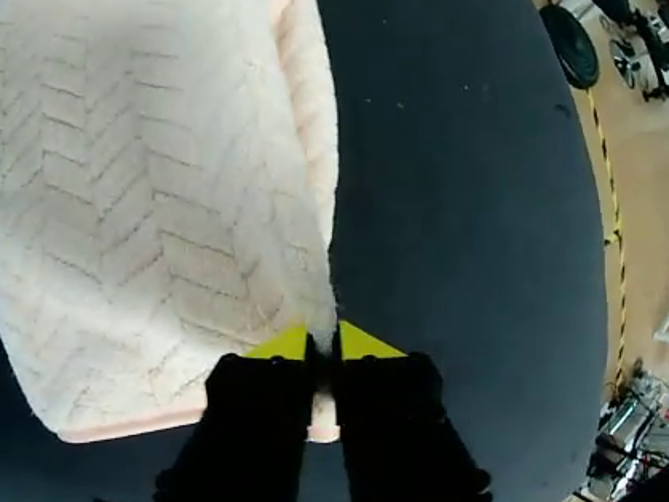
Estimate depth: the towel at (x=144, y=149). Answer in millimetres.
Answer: 118 millimetres.
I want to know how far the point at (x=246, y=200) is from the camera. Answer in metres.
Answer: 0.130 metres.
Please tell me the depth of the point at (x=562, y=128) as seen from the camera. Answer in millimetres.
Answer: 201 millimetres.
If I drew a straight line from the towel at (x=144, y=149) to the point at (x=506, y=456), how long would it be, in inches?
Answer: 12.3 inches.
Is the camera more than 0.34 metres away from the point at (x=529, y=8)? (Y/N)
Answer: N.
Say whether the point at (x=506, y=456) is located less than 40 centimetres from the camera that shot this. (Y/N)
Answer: Y.
